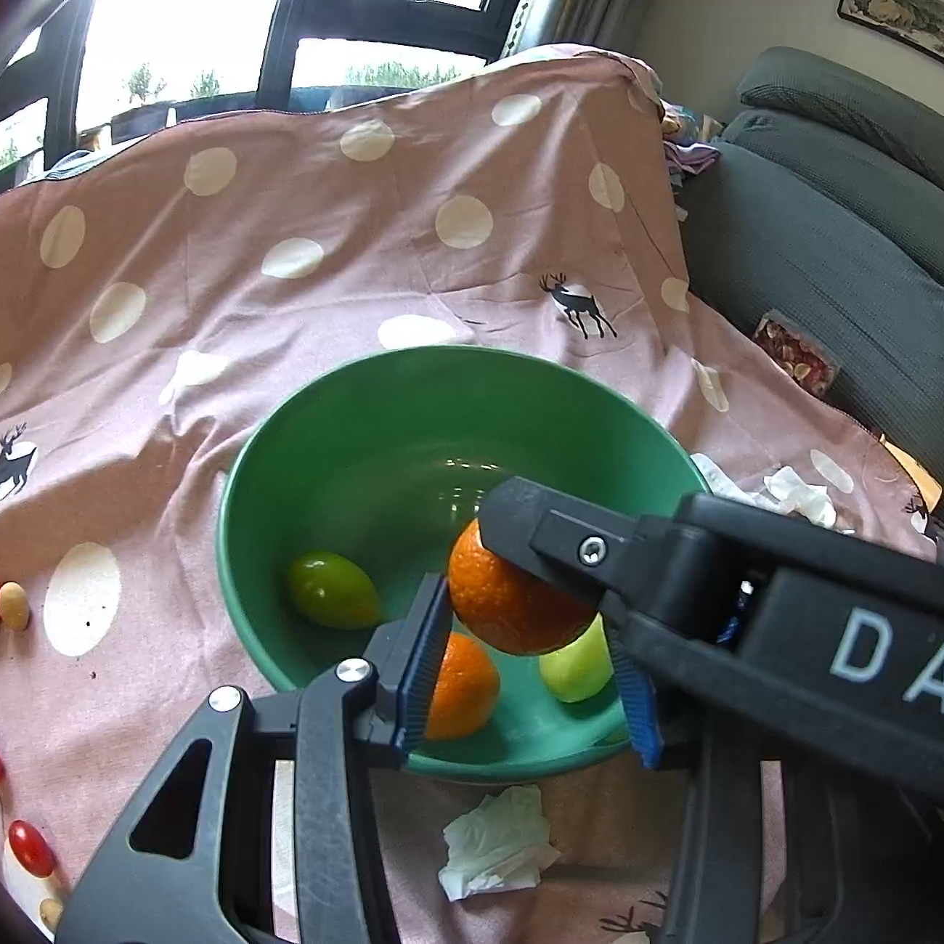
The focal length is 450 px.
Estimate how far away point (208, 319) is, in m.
0.303
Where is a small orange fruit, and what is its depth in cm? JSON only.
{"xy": [509, 608], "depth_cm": 10.0}
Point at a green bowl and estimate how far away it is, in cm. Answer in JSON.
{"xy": [380, 460], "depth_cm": 22.5}
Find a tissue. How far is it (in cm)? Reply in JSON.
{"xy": [497, 847], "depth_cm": 12.0}
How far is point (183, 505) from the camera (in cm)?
17.4
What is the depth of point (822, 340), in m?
0.487
